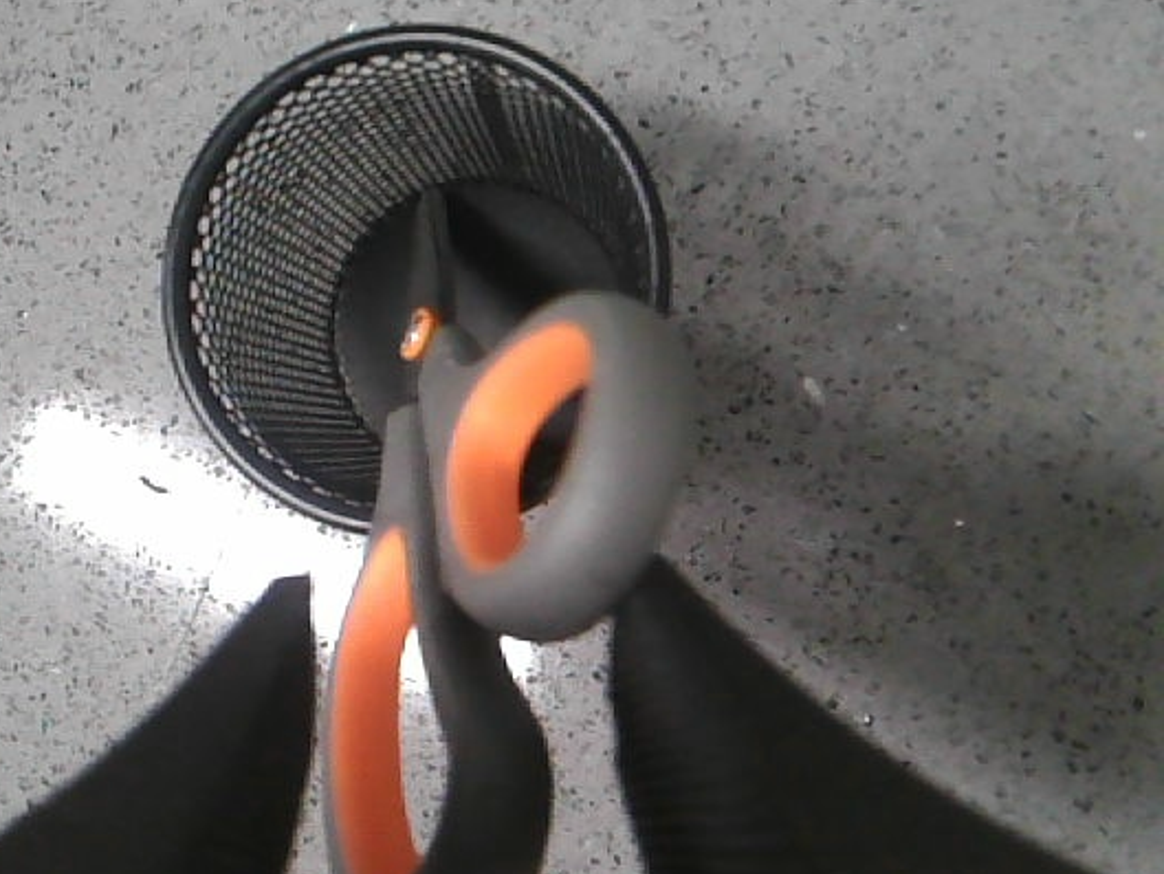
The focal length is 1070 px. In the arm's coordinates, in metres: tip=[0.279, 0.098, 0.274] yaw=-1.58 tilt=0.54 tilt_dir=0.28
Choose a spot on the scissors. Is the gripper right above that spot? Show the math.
Scissors: at (467, 573)
Where the gripper would land: (474, 646)
Offset right in the picture ~ 0.003 m
Offset up in the picture ~ 0.008 m
Picture right, in the arm's axes = (cos(yaw), sin(yaw)) = (cos(-1.58), sin(-1.58)) = (-0.009, -1.000)
Picture up, in the arm's axes = (-sin(yaw), cos(yaw)) = (1.000, -0.009)
Move = offset right * picture right + offset up * picture up = 0.003 * (-0.009, -1.000) + 0.008 * (1.000, -0.009) = (0.008, -0.003) m
Target = tip + move = (0.279, 0.098) + (0.008, -0.003) = (0.287, 0.095) m
Length of the move = sqrt(0.008**2 + (-0.003)**2) = 0.009 m
Lined up (within 0.02 m)? 0.009 < 0.02, so yes
